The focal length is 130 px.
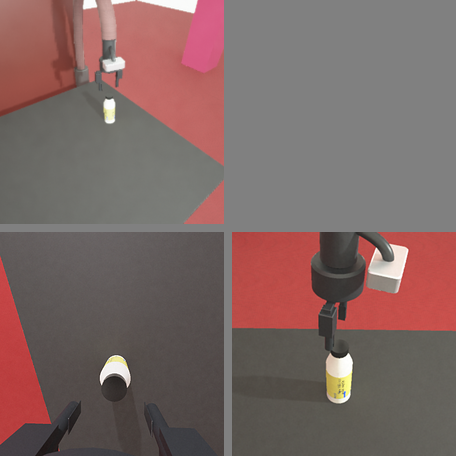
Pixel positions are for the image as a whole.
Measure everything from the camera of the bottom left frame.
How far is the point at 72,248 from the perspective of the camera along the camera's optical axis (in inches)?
11.11

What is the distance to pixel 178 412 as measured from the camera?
282 millimetres

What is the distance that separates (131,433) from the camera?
290 mm

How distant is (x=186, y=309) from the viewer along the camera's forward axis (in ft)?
0.898

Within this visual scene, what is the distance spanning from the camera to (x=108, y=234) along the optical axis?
27.7 cm

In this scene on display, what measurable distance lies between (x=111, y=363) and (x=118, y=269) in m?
0.205

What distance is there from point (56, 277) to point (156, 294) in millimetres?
217

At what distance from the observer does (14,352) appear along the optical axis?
0.949 metres

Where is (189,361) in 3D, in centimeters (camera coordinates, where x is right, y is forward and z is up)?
(16.7, 27.7, -3.8)

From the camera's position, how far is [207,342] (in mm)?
274

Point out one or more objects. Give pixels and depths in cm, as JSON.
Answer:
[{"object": "bottle", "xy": [115, 381], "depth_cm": 15.1}]

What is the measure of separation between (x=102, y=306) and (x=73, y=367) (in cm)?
14.7

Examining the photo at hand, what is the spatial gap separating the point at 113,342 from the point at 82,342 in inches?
2.59

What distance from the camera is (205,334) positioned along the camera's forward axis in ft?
0.897

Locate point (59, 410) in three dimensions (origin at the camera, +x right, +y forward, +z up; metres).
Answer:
(-0.116, 0.297, -0.148)
